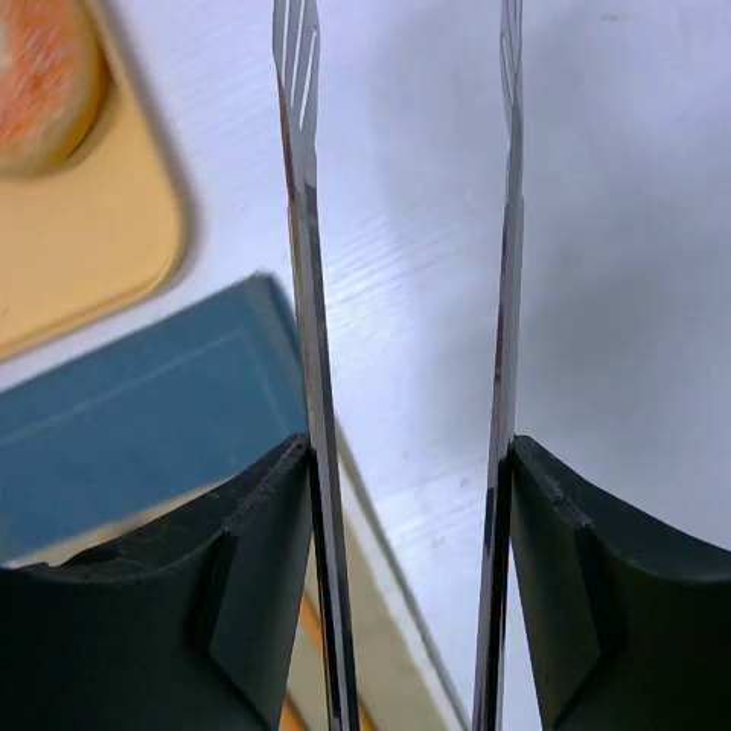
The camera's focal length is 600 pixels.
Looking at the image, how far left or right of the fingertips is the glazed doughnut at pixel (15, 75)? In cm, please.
I need to move sideways to line up with the glazed doughnut at pixel (15, 75), and the move is 15.6 centimetres left.
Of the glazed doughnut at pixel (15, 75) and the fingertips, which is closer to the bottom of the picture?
The fingertips are nearer the bottom of the picture than the glazed doughnut at pixel (15, 75).
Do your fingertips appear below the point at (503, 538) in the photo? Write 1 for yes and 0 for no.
0.
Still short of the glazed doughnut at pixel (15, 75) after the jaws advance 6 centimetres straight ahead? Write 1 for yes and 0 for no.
1
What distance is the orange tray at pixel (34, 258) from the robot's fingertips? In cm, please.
The orange tray at pixel (34, 258) is located 22.8 centimetres from the end effector's fingertips.
